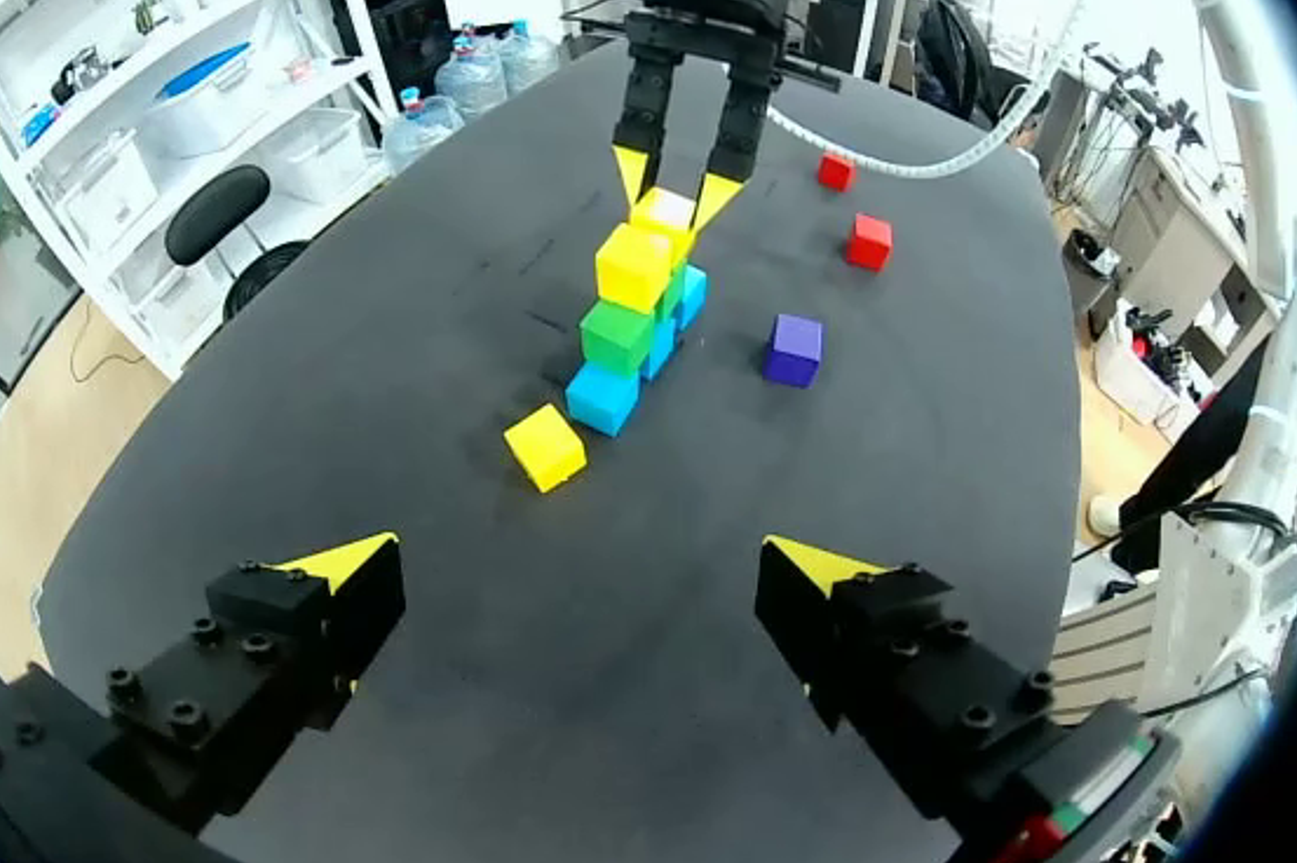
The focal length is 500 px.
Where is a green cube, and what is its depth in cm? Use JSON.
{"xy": [615, 334], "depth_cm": 25.1}
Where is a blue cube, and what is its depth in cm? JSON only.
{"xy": [599, 397], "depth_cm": 26.3}
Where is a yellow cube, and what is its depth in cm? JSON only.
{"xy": [547, 446], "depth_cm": 25.1}
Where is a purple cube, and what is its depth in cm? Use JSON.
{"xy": [793, 357], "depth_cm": 27.2}
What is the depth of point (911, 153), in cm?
44.7
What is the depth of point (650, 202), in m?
0.263
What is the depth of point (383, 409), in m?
0.306
